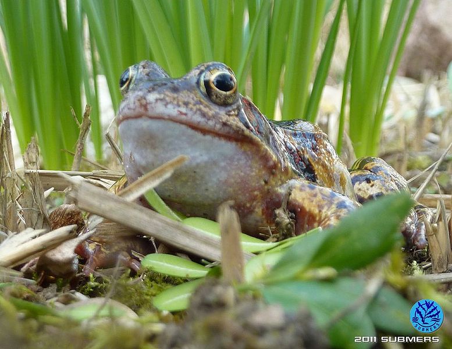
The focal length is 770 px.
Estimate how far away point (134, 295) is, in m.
0.131
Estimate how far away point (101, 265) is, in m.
0.152
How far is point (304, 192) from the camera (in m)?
0.164
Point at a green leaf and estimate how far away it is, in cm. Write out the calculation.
Pixel: (348, 239)
Edge pixels: (268, 279), (411, 205)
Size in the image = √((411 - 268)² + (279 - 205)²) = 161 px
Actual size ≈ 2.2 cm
Depth = focal length · actual size / size in the image = 770 · 2.2 / 161 = 10.5 cm
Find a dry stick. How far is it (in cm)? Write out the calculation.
Pixel: (145, 221)
Edge pixels: (72, 189), (250, 257)
Size in the image = √((250 - 72)² + (257 - 189)²) = 191 px
Actual size ≈ 3.2 cm
Depth = focal length · actual size / size in the image = 770 · 3.2 / 191 = 12.9 cm
